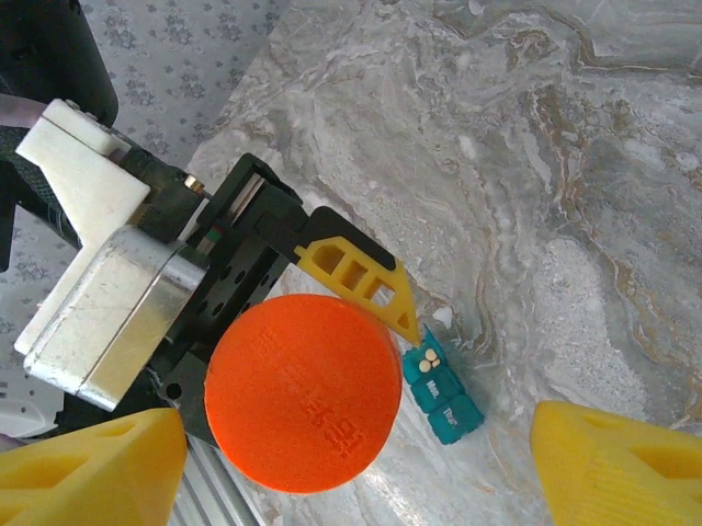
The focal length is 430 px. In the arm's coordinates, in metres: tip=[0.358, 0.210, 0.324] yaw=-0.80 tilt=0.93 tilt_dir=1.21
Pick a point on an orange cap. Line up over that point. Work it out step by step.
Orange cap: at (303, 384)
Where the gripper would land: (383, 425)
Offset right in the image ~ -0.017 m
Offset up in the image ~ 0.010 m
Image right, in the arm's axes = (cos(yaw), sin(yaw)) = (cos(-0.80), sin(-0.80)) = (0.697, -0.717)
Image up, in the arm's axes = (-sin(yaw), cos(yaw)) = (0.717, 0.697)
Move = offset right * image right + offset up * image up = -0.017 * (0.697, -0.717) + 0.010 * (0.717, 0.697) = (-0.005, 0.019) m
Goal = tip + move = (0.358, 0.210) + (-0.005, 0.019) = (0.353, 0.229) m
Length of the move = sqrt((-0.005)**2 + 0.019**2) = 0.01965 m
Lined up before moving (within 0.02 m)? 0.01965 < 0.02, so yes
